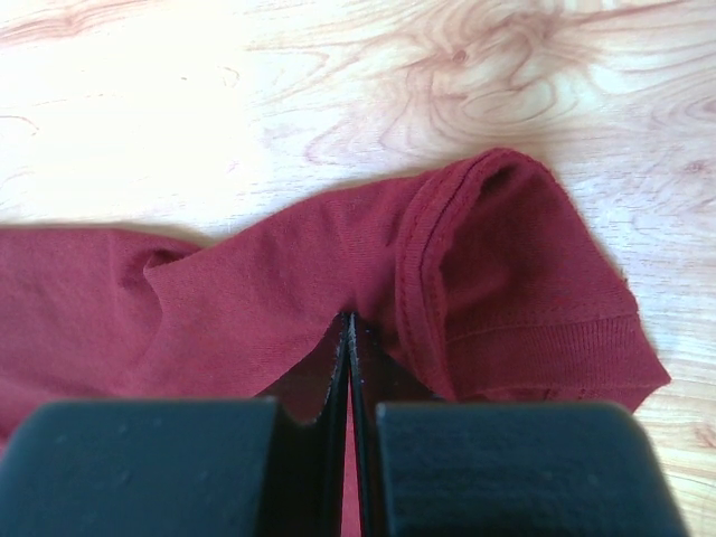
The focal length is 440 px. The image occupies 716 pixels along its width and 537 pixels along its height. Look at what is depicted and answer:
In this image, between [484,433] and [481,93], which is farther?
[481,93]

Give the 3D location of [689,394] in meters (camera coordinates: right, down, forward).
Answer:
(0.096, 0.037, 0.123)

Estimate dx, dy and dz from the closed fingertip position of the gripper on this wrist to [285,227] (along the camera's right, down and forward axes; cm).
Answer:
(-2.0, -3.3, -1.0)

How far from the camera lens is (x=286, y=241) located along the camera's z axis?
5.54 inches

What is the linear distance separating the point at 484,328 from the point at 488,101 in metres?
0.064

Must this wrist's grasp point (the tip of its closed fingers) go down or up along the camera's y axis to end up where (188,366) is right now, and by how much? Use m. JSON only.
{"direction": "down", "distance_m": 0.020}

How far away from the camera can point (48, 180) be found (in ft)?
0.575

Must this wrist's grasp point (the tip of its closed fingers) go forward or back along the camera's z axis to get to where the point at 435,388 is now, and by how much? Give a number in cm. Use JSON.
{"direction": "back", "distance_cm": 2.0}

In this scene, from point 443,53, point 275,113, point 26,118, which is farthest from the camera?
point 26,118

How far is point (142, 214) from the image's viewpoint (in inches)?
6.51

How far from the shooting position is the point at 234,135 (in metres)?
0.140

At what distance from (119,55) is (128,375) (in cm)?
13.2

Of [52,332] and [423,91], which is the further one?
[52,332]

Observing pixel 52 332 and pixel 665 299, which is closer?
pixel 665 299

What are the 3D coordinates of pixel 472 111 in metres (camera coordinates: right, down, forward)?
(0.032, -0.041, 0.114)

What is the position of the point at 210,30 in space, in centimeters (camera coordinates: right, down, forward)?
(-4.3, -7.1, 13.0)

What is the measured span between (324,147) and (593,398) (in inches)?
4.26

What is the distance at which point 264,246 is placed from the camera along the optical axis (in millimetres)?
142

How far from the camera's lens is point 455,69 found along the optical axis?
112mm

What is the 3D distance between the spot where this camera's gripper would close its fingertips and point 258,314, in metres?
0.032

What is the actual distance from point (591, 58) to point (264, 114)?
9.0 centimetres

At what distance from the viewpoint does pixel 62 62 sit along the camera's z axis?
15.2 centimetres

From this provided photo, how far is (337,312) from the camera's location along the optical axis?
144mm

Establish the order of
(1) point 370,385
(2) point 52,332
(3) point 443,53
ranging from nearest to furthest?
(1) point 370,385
(3) point 443,53
(2) point 52,332

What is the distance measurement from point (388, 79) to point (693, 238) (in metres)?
0.089

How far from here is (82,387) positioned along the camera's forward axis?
210 millimetres
